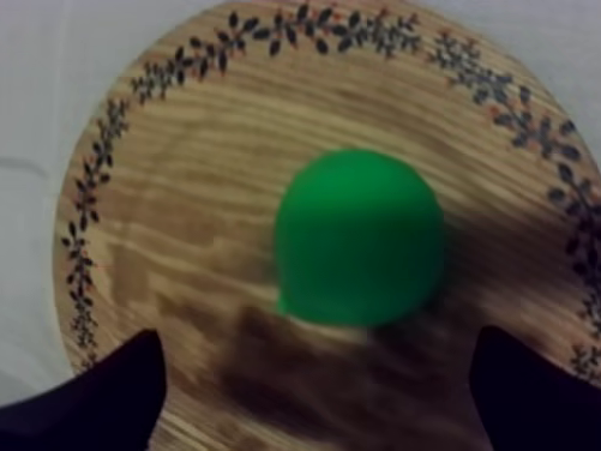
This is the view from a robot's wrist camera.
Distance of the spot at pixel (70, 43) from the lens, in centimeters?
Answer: 26.7 centimeters.
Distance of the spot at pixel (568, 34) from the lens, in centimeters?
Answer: 17.6 centimeters.
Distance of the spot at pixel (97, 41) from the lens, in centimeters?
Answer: 25.9 centimeters.
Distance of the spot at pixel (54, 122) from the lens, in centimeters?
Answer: 28.0 centimeters.
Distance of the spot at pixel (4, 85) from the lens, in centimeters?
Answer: 29.9 centimeters.
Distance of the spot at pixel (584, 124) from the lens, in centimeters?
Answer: 17.8 centimeters.
